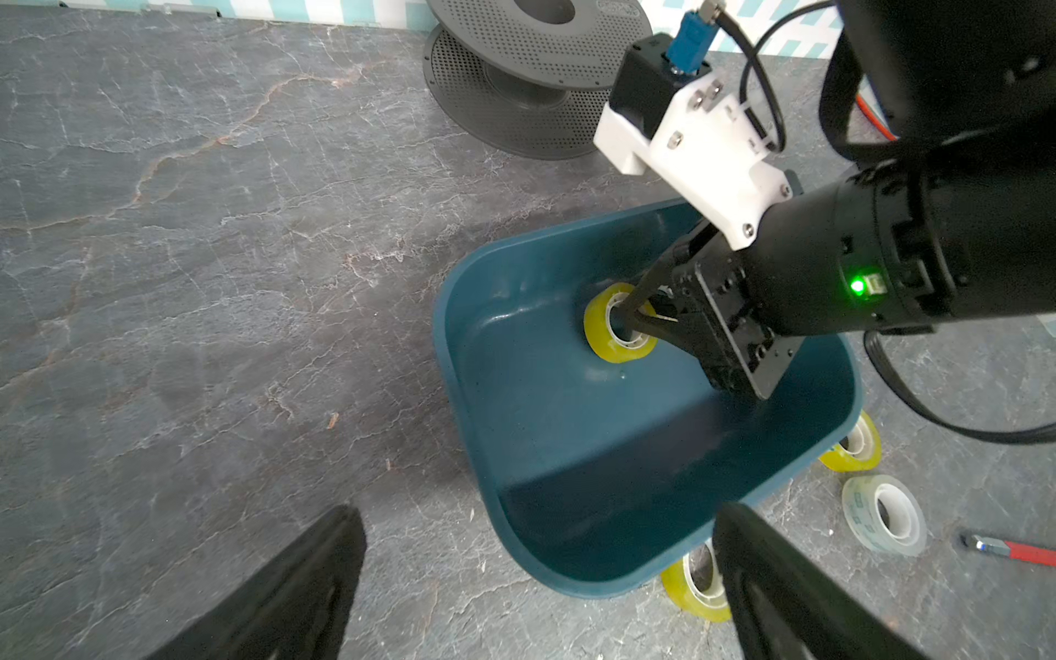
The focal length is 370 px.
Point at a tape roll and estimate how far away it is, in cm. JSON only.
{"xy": [881, 510], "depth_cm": 26.7}
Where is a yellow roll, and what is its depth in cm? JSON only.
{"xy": [852, 459], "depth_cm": 26.2}
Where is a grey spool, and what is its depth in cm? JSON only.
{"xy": [537, 122], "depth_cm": 34.1}
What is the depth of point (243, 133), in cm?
26.9
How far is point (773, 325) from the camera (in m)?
0.16
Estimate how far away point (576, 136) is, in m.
0.35
